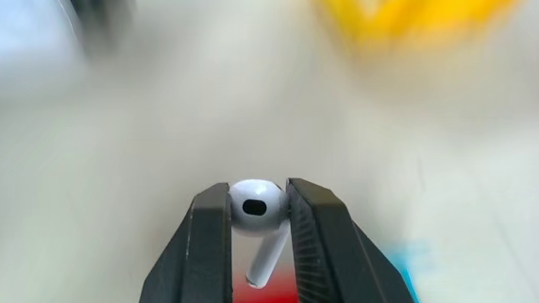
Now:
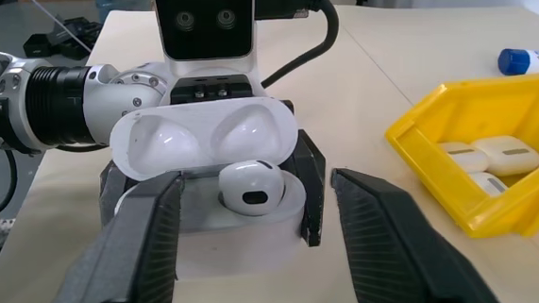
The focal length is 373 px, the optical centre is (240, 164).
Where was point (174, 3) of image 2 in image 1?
out of view
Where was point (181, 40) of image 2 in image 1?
out of view
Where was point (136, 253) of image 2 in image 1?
on the gripper
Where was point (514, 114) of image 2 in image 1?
out of view
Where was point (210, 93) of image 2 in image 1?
out of view
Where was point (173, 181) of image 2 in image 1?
on the gripper
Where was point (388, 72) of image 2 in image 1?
out of view
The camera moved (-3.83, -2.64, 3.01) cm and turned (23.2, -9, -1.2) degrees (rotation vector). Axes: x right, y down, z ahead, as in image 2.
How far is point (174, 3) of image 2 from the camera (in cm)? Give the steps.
In image 1: out of view, so can't triangulate
Depth by eye ≈ 15.6 cm
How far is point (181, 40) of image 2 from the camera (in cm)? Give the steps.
In image 1: out of view, so can't triangulate
Depth by eye ≈ 16.9 cm
